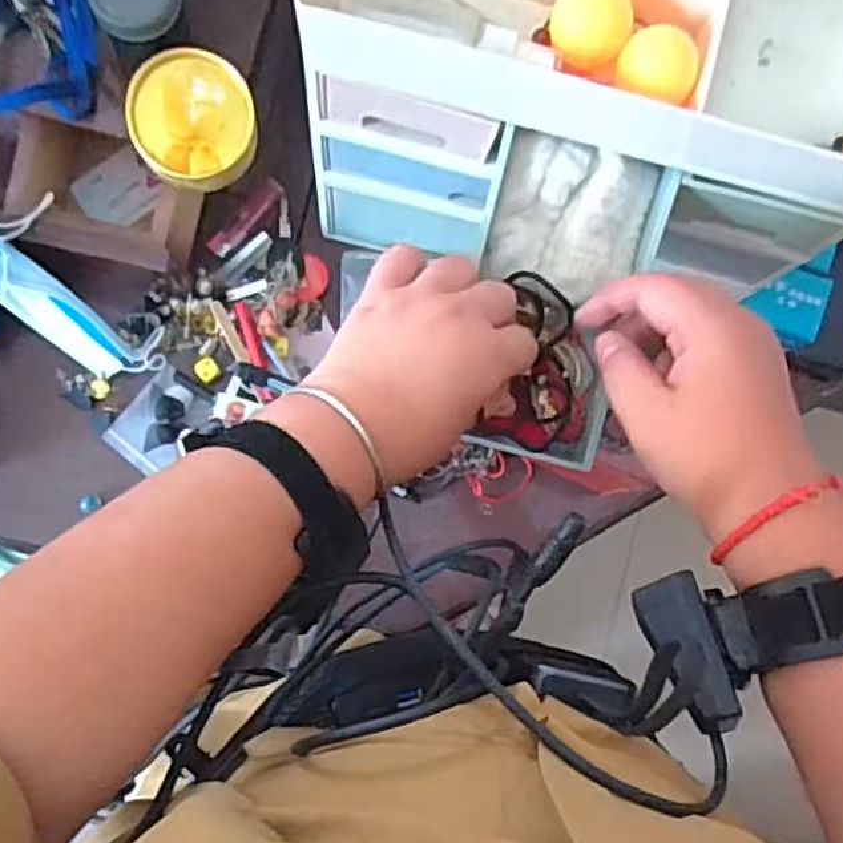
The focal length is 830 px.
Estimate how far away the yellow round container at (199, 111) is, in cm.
56.3
